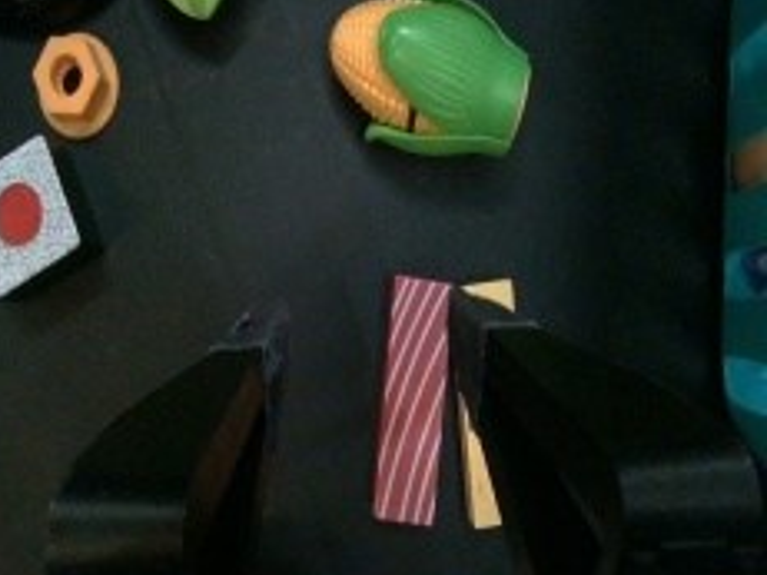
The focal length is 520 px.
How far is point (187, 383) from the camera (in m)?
0.101
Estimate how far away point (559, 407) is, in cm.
9.0
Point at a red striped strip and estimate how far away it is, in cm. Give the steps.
Pixel: (413, 393)
Edge pixels: (384, 399), (444, 404)
Span in pixels = √((444 − 384)² + (404 − 399)²) = 60 px
Actual span ≈ 2.5 cm
Distance = focal length × actual span / span in pixels = 520 × 2.5 / 60 = 21.7 cm
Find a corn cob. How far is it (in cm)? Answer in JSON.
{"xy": [433, 74], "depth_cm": 19.3}
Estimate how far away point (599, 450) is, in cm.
7.9
